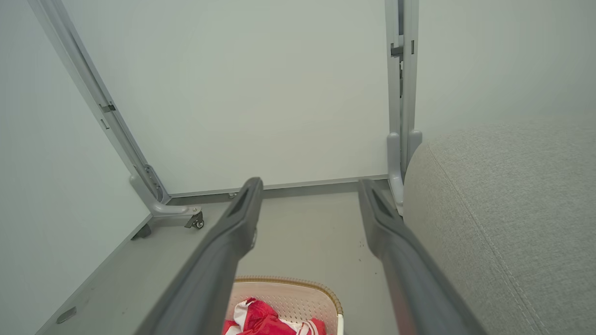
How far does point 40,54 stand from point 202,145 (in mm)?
504

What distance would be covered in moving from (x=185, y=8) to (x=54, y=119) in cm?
48.7

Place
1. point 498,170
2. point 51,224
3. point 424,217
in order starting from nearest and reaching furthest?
1. point 498,170
2. point 424,217
3. point 51,224

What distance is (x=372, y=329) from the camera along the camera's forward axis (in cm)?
50.7

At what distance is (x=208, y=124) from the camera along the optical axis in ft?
2.803

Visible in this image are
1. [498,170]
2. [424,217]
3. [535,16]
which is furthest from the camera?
[535,16]

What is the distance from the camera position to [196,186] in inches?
39.98

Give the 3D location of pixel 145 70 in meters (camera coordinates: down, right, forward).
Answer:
(-0.323, -0.505, 0.786)

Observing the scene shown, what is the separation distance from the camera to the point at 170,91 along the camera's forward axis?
81.2 centimetres

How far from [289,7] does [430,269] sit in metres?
0.739

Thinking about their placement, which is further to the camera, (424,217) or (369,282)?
(369,282)

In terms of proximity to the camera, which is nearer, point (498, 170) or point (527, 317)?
point (527, 317)

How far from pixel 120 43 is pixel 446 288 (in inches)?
39.91

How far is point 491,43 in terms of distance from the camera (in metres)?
0.604

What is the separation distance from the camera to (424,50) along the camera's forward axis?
0.640m

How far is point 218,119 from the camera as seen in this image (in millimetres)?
841

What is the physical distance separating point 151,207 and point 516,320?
1.055 meters

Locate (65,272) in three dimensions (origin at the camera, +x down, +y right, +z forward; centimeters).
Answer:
(29.5, -65.4, 65.4)

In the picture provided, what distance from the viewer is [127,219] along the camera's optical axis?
33.43 inches

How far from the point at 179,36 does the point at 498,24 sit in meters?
0.883

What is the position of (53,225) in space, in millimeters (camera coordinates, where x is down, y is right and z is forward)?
(159, -671, 638)

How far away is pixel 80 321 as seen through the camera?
0.686 m

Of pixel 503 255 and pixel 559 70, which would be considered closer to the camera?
pixel 503 255
